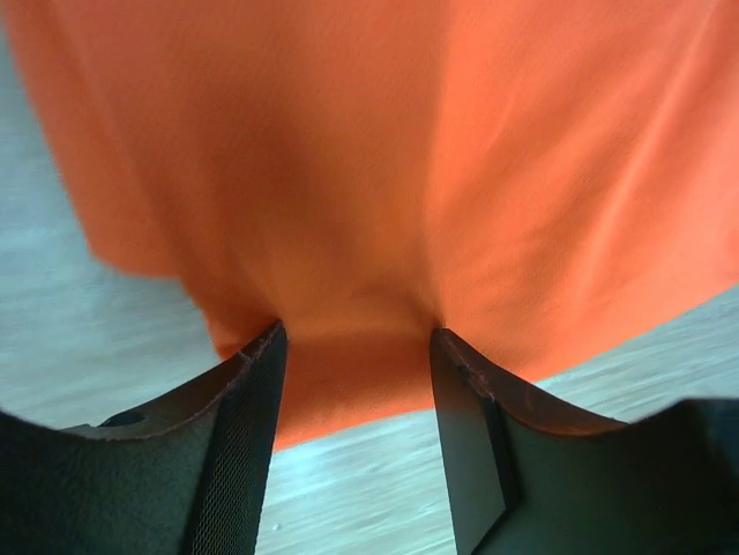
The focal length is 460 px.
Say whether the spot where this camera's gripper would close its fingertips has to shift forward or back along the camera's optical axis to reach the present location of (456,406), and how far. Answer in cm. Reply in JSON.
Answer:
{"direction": "back", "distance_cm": 4.2}

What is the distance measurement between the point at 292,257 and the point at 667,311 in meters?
0.176

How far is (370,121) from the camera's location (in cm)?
12.1

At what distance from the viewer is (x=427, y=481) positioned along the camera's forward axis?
8.93 inches

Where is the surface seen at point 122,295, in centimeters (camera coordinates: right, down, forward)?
(-7.1, 0.4, 12.9)

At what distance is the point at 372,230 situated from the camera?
0.451 feet

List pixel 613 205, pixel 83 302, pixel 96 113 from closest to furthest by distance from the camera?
pixel 96 113, pixel 83 302, pixel 613 205

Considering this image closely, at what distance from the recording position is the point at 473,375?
0.099m

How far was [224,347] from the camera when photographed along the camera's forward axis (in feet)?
0.470

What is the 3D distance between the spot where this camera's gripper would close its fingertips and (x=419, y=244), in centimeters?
3.5

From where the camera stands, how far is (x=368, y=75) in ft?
0.375

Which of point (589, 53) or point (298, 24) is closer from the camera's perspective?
point (298, 24)

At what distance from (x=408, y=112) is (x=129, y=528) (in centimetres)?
10.8

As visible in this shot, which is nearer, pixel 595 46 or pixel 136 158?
pixel 136 158

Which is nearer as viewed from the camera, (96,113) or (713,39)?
(96,113)

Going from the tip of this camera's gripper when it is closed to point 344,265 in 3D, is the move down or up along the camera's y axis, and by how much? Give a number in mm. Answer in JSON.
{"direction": "up", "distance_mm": 23}

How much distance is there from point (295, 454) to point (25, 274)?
0.116m

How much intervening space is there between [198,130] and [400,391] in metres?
0.113

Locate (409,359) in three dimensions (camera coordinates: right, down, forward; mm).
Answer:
(14, 29, 166)

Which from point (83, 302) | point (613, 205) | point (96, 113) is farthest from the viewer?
point (613, 205)

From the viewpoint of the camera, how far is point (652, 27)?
13.1 centimetres

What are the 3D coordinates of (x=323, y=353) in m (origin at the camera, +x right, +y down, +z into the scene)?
(-0.016, 0.025, 0.155)

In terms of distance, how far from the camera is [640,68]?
0.451 feet

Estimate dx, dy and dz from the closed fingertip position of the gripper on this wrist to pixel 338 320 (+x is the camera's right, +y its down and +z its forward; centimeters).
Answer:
(-0.7, -0.5, 0.2)

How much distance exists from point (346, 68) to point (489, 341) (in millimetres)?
113

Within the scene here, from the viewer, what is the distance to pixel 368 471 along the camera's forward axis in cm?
20.7

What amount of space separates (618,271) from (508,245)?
5.8 centimetres
